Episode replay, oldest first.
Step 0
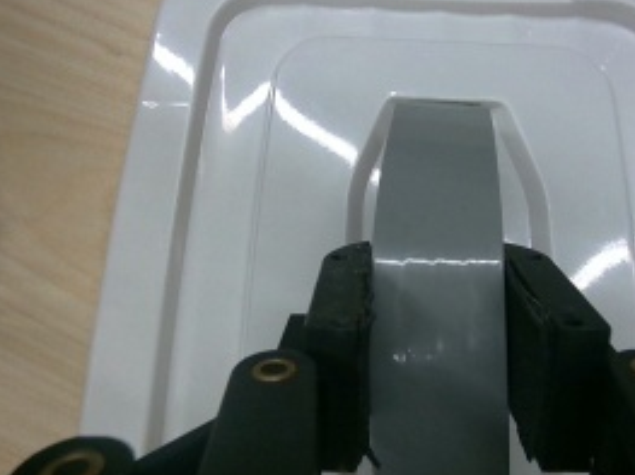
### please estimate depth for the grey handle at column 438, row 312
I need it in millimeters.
~86 millimetres

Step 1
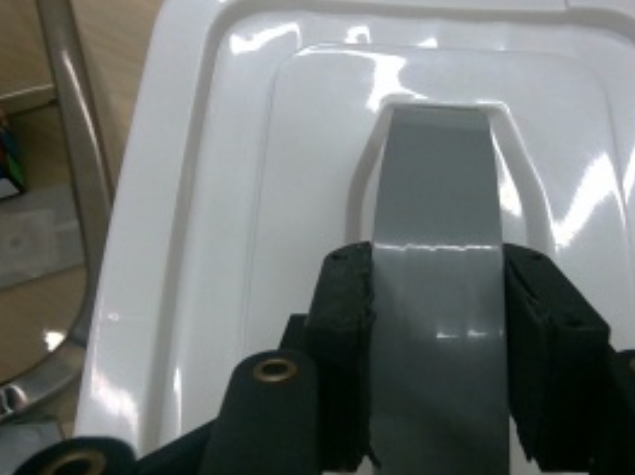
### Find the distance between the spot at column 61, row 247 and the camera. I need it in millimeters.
~297 millimetres

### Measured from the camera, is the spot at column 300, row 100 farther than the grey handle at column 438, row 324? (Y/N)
Y

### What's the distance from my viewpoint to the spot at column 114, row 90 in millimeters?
~337 millimetres

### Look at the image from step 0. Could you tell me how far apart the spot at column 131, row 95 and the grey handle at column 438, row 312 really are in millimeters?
~124 millimetres

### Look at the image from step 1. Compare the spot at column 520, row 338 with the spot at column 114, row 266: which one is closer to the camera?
the spot at column 520, row 338

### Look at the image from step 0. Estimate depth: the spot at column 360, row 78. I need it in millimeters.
~161 millimetres

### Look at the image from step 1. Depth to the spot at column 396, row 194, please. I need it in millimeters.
~101 millimetres

